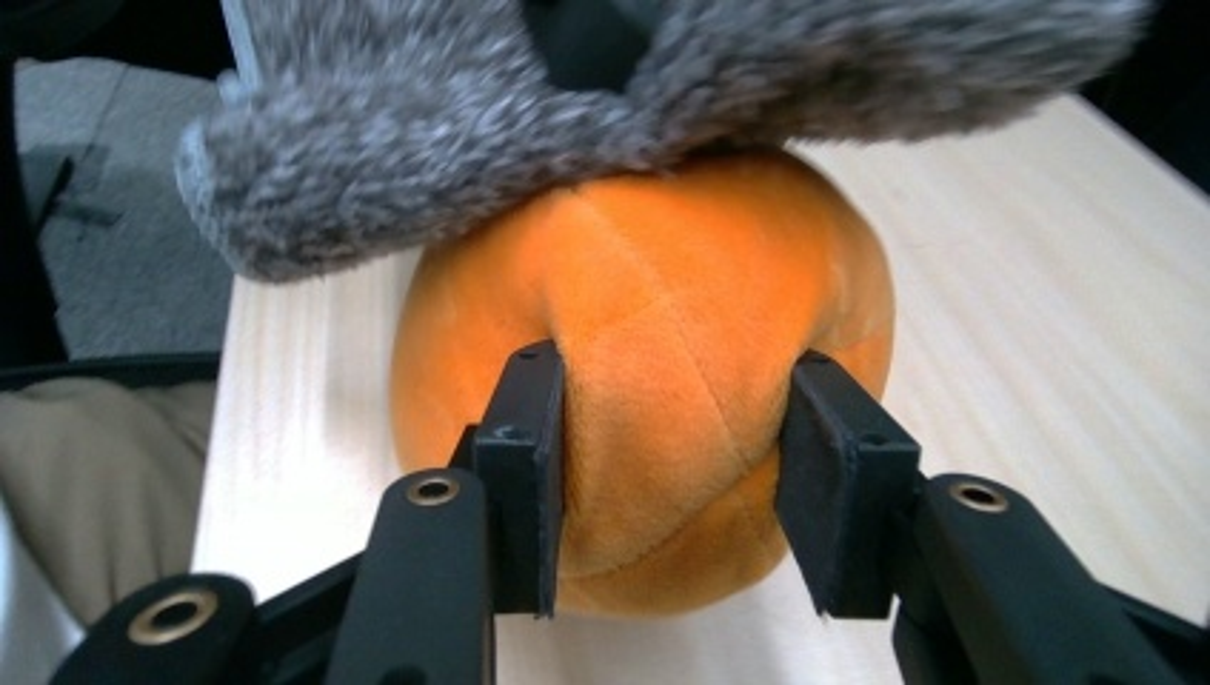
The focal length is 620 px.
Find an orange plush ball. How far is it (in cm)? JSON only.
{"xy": [649, 386], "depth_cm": 8.3}
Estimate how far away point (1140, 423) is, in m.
0.28
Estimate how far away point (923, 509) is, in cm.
6.7
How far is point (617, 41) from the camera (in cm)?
9.4
